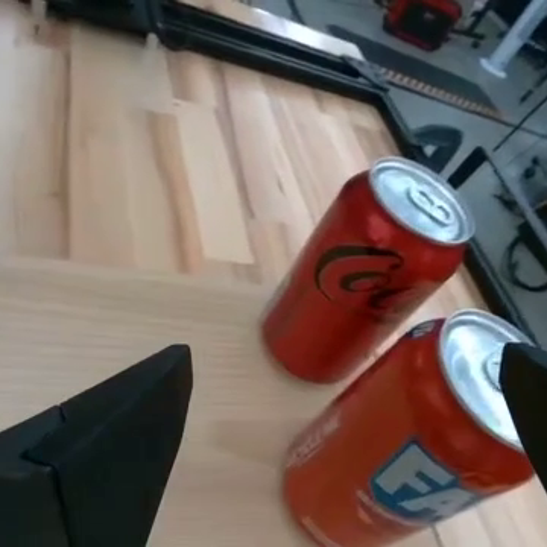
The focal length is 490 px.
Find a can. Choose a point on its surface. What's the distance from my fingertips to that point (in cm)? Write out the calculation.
Where the fingertips would meet: at (354, 360), depth ≈ 10.9 cm
Can: at (409, 450), depth ≈ 17.0 cm
Ahead = object depth - fingertip depth = 17.0 - 10.9 = 6.1 cm
Right of the fingertips ≈ 2.5 cm
Down from the fingertips ≈ 4.2 cm
Total distance = sqrt(ahead^2 + right^2 + down^2) = sqrt(6.1^2 + 2.5^2 + 4.2^2) = 7.8 cm
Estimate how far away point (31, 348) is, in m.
0.236
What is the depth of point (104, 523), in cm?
7.0
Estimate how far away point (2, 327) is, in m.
0.236
